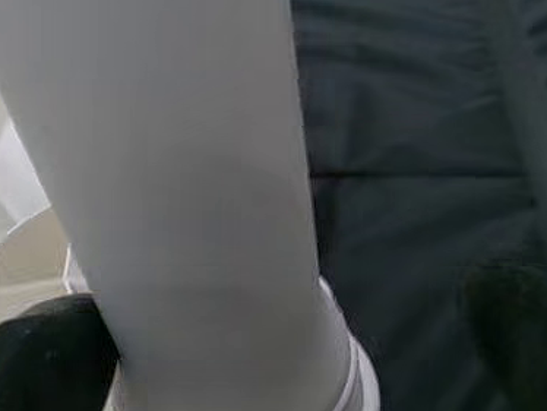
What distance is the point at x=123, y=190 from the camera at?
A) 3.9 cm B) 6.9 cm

B

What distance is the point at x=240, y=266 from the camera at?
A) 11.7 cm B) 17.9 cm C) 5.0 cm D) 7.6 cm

D

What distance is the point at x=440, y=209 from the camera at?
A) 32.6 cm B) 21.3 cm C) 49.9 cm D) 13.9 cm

B

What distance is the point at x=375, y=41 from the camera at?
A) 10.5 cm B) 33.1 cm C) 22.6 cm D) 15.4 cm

B

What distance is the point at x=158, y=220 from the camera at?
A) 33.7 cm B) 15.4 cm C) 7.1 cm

C

